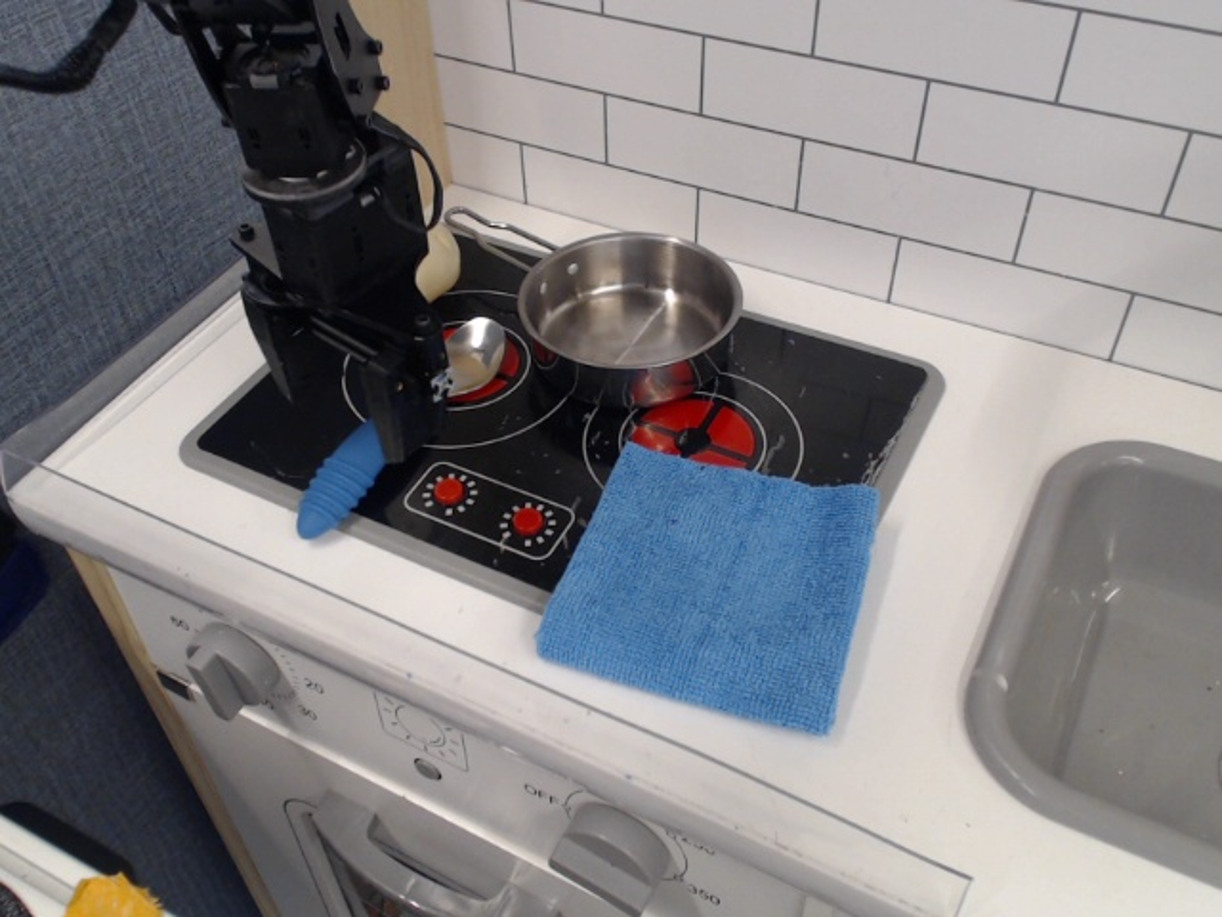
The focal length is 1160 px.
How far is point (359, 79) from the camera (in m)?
0.352
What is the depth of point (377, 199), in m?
0.379
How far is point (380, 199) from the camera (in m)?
0.380
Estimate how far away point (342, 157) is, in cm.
36.2
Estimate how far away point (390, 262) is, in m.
0.396
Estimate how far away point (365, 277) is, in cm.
39.0
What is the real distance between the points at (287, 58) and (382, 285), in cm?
8.0
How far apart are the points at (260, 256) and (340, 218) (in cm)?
5.4
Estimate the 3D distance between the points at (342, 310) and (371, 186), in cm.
4.2
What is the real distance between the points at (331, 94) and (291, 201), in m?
0.034
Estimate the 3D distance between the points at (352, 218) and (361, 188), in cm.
1.0
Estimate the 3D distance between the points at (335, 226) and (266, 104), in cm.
4.4
